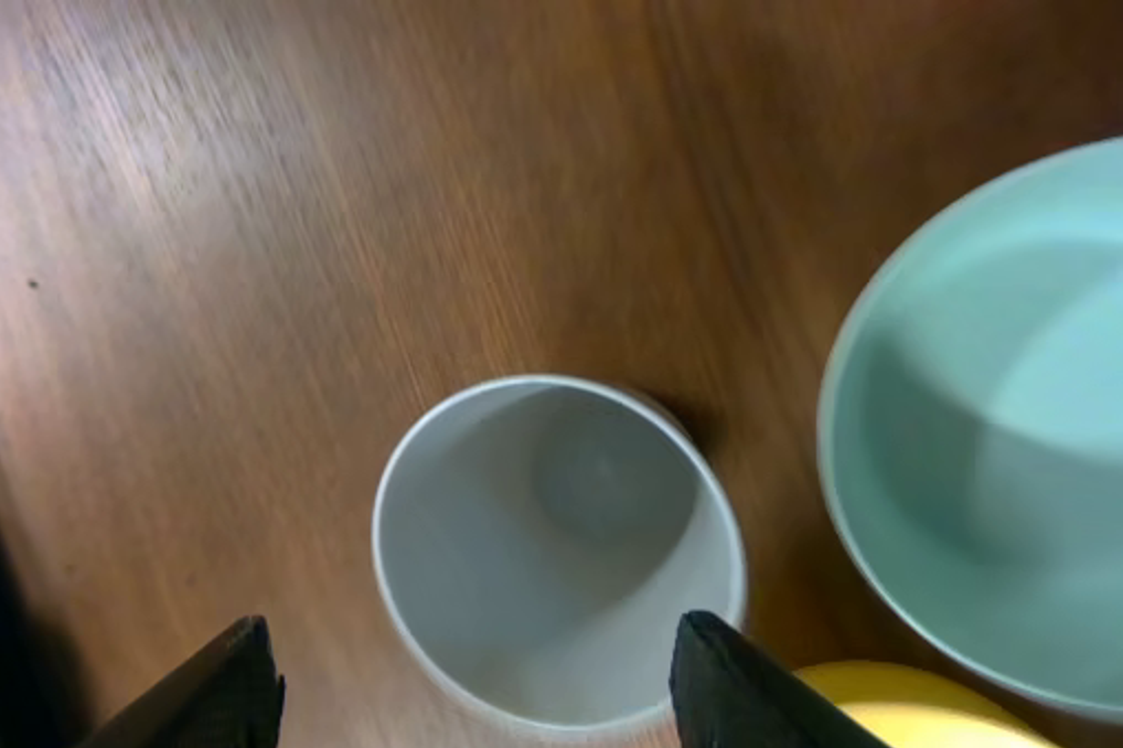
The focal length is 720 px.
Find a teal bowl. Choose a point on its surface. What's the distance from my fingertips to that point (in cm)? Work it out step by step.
Where the fingertips would meet: at (476, 652), depth ≈ 9.5 cm
Teal bowl: at (1011, 420), depth ≈ 19.0 cm
Forward = object depth − fingertip depth = 19.0 − 9.5 = 9.5 cm
Right of the fingertips ≈ 14.2 cm
Down from the fingertips ≈ -2.8 cm
Distance = √(forward² + right² + down²) = √(9.5² + 14.2² + (-2.8)²) = 17.3 cm
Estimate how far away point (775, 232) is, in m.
0.203
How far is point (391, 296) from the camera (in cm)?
24.2
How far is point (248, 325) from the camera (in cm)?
26.0
